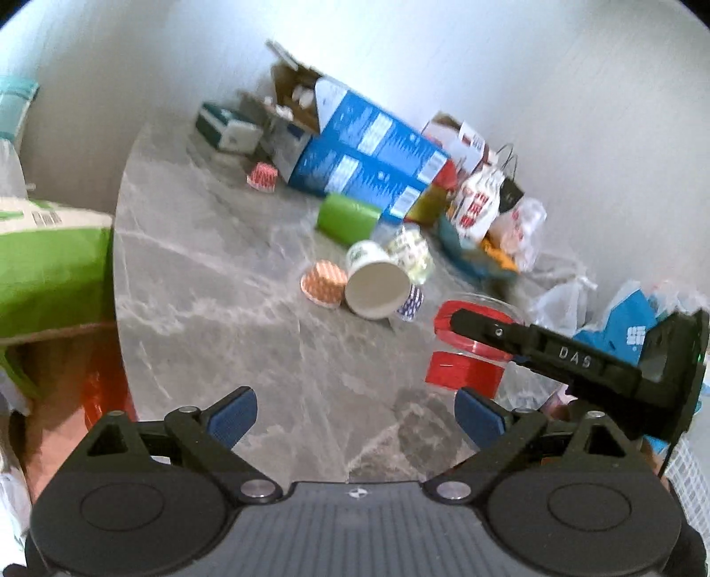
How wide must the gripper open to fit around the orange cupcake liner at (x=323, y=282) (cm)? About 5 cm
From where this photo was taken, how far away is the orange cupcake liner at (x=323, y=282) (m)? About 0.33 m
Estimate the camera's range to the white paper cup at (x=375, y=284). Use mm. About 347 mm
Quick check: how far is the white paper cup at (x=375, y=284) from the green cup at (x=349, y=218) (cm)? About 15 cm
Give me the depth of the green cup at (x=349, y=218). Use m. About 0.45 m
